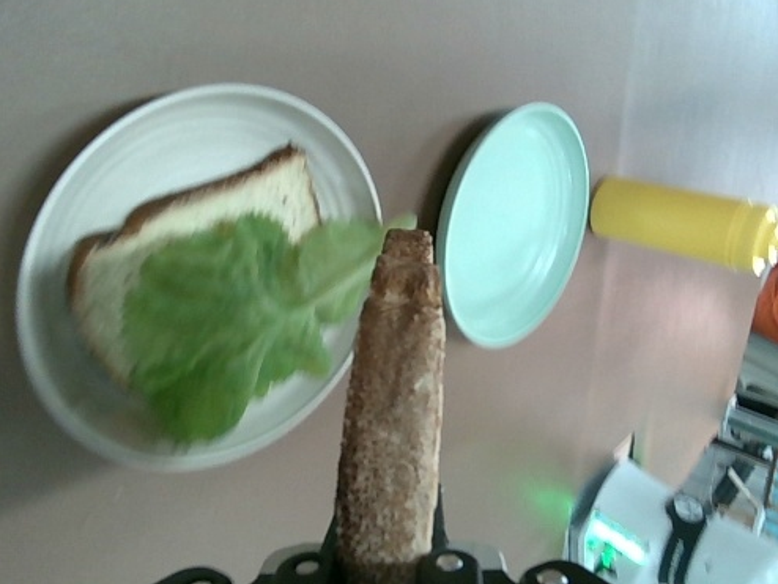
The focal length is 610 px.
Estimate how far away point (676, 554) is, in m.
0.795
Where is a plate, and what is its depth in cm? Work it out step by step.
Position in the image: (515, 199)
Edge pixels: (481, 346), (542, 103)
Size in pixels = sqrt((542 - 481)^2 + (346 - 103)^2) = 251 px
Physical size ≈ 19.8 cm
Distance from the camera = focal length * physical size / size in pixels = 610 * 19.8 / 251 = 48.1 cm
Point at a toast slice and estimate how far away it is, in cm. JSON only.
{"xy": [274, 188], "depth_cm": 32.6}
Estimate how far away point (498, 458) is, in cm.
63.4
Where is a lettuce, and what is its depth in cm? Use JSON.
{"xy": [229, 306], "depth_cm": 30.7}
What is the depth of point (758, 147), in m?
1.031
